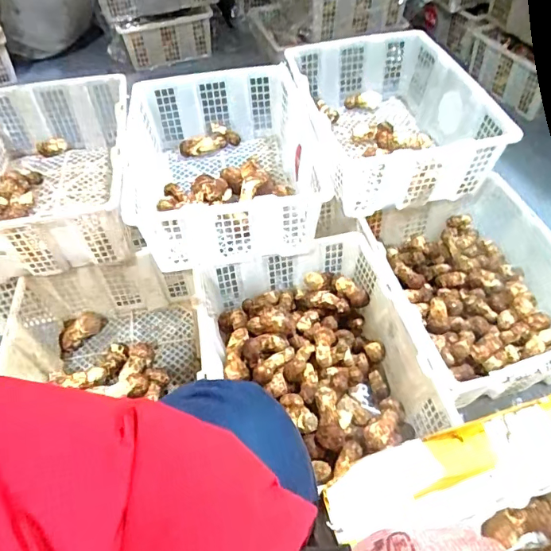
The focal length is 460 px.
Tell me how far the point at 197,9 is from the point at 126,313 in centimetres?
130.0

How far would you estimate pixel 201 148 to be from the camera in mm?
1077

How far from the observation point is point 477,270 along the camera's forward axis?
998 mm

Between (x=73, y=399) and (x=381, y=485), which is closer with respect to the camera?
(x=73, y=399)

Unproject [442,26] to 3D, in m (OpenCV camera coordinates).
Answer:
(0.600, -0.894, 1.667)

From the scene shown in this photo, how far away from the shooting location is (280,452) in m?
0.343

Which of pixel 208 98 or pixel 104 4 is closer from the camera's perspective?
pixel 208 98

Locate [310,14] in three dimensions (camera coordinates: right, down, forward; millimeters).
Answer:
(105, -788, 1394)

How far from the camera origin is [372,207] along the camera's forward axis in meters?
0.956

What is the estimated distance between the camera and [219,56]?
1.742m

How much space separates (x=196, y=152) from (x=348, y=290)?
19.22 inches

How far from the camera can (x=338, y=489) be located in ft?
1.114

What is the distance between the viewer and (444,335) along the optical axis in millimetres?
886

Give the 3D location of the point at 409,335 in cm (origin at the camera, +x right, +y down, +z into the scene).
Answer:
(22.6, 10.1, 78.2)

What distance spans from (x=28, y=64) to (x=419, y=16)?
1.472m

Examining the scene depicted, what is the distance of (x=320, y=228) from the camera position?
1067 millimetres

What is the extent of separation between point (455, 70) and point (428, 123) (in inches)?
5.15

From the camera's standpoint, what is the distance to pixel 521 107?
1.429m

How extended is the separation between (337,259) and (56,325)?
0.631 meters

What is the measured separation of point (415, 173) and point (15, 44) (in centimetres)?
163.2

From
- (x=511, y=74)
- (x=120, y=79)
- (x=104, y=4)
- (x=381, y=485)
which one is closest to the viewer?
(x=381, y=485)

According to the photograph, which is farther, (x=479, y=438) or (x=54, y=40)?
(x=54, y=40)

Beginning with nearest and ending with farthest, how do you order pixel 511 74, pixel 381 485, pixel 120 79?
pixel 381 485
pixel 120 79
pixel 511 74
